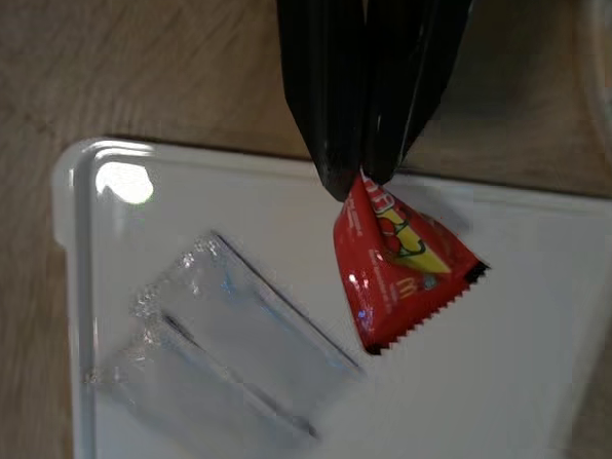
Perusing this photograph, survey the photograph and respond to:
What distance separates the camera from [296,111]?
0.077m

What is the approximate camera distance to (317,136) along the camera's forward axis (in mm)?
77

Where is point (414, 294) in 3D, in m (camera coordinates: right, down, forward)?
(0.019, 0.011, 0.071)

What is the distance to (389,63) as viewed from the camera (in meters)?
0.066

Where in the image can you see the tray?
[557, 400]

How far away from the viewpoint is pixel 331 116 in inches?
2.83

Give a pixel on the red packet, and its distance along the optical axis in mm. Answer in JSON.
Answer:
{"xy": [399, 263], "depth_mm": 74}

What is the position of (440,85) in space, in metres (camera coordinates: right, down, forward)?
(0.023, -0.025, 0.070)

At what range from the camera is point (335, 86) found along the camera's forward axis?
0.066 m

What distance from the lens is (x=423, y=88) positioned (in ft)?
0.222

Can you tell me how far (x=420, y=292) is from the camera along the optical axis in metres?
0.071

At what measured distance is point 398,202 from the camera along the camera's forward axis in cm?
8.4
